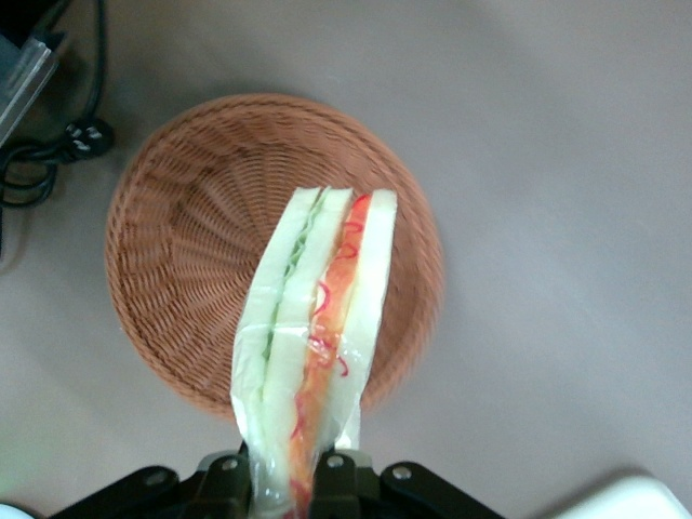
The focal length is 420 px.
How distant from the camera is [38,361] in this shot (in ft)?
1.522

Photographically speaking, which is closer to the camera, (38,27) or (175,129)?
(175,129)

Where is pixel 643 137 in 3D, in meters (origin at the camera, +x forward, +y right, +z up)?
(0.355, 0.252, 0.108)

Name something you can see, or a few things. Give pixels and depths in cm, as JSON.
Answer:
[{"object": "sandwich", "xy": [319, 336], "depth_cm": 13.8}, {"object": "single round basket", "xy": [185, 249], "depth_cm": 40.6}]

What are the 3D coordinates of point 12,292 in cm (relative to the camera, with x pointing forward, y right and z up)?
(45.1, -36.4, -3.0)

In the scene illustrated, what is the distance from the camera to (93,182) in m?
0.417

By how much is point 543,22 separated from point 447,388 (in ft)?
1.115

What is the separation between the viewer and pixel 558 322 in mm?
393

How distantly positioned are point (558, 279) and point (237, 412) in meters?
0.345

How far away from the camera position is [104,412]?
46.8 cm

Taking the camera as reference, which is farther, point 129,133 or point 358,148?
point 129,133

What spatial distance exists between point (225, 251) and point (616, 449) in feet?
1.412

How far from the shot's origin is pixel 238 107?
336mm

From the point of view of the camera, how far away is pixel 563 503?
42.8 cm

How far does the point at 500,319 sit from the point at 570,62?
0.232m

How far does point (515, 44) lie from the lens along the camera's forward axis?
352 mm

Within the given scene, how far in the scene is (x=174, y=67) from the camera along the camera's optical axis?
38.7 centimetres
